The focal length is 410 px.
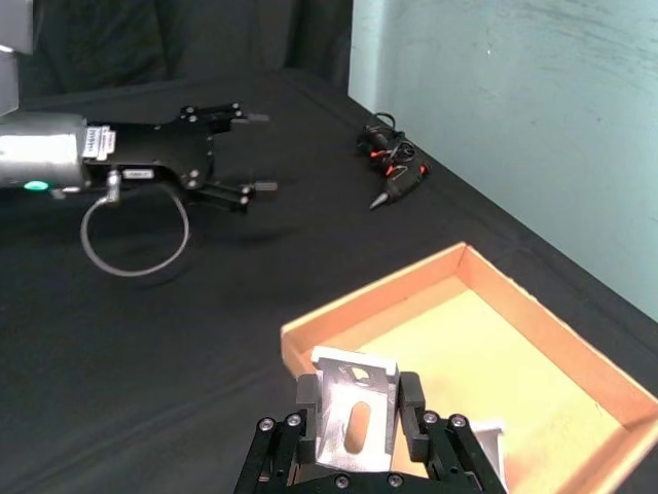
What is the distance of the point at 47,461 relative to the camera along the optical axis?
26.1 centimetres

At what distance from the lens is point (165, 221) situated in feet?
1.424

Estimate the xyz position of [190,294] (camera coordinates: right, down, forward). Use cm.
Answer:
(-12.5, 4.3, 36.8)

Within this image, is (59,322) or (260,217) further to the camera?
(260,217)

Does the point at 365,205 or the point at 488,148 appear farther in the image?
the point at 488,148

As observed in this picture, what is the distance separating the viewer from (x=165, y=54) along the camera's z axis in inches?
30.20

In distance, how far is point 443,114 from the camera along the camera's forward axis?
2.972ft

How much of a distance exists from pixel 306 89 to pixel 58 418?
616mm

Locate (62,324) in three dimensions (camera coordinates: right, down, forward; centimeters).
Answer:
(-22.1, 6.4, 33.4)

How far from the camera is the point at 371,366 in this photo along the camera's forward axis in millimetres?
155

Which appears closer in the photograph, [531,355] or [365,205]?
[531,355]

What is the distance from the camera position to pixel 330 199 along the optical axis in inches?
19.30

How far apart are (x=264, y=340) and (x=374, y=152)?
0.293m

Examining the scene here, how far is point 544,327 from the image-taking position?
342 millimetres

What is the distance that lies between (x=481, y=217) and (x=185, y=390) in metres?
0.374

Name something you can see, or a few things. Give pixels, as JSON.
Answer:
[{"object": "silver slotted metal angle iron", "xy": [354, 422]}]

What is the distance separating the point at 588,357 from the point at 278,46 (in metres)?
0.750

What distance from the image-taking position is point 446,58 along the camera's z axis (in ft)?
2.784
